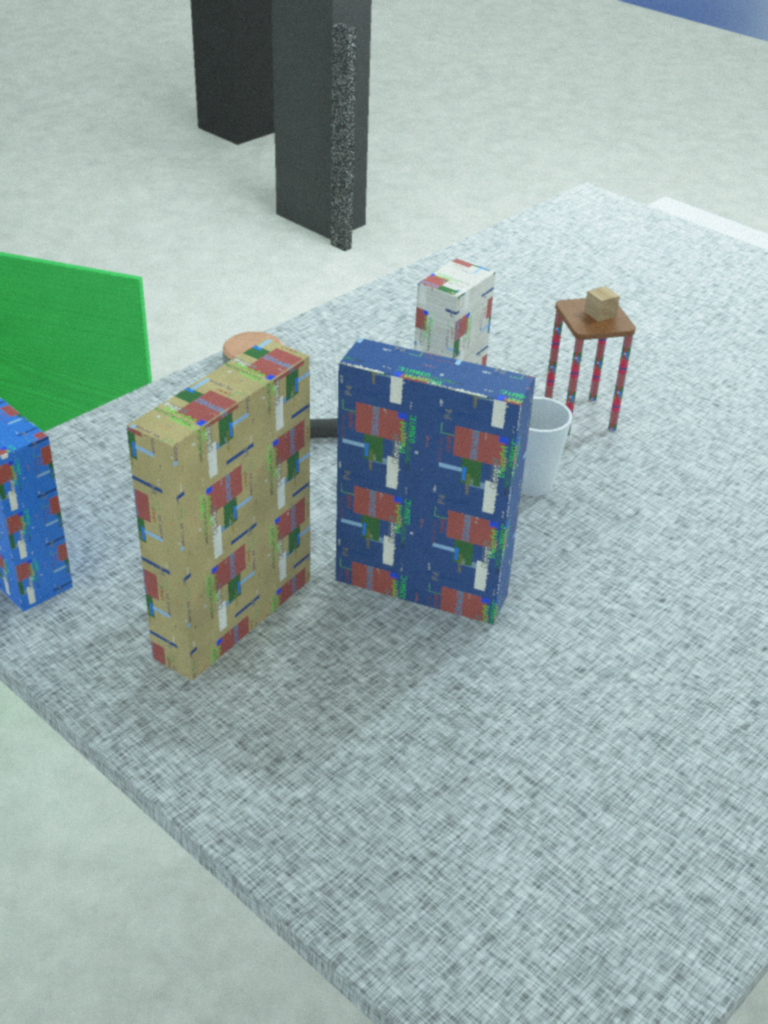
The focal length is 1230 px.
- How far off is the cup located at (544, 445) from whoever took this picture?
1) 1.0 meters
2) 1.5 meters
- 2)
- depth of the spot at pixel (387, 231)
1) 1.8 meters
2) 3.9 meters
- 2)
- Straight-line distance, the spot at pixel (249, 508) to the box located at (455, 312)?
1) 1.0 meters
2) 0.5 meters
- 2)
